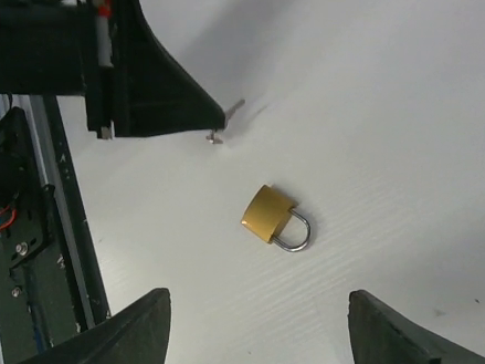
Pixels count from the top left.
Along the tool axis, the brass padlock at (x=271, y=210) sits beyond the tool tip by 153 mm.
